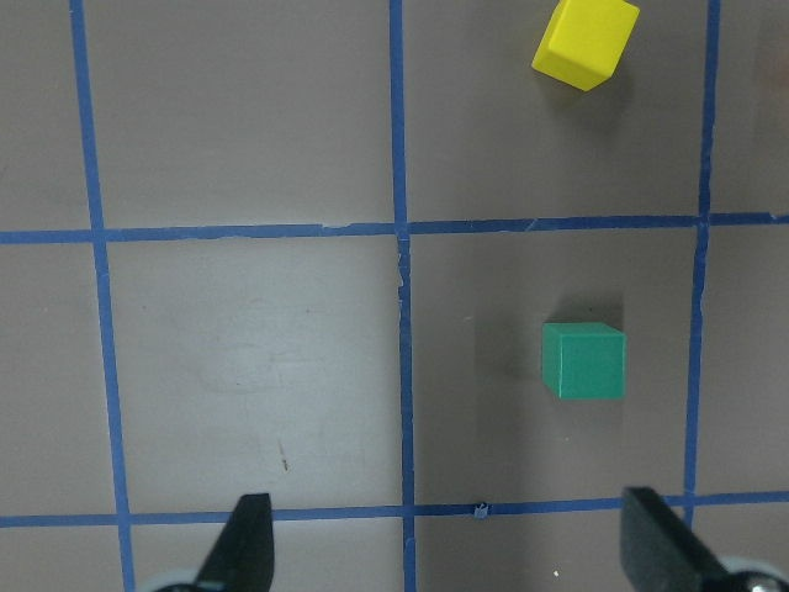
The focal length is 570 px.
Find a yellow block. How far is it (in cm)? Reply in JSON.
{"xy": [587, 33], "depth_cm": 38.6}
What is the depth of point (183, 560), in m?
0.489
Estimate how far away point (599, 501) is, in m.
0.489
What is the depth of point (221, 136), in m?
0.441
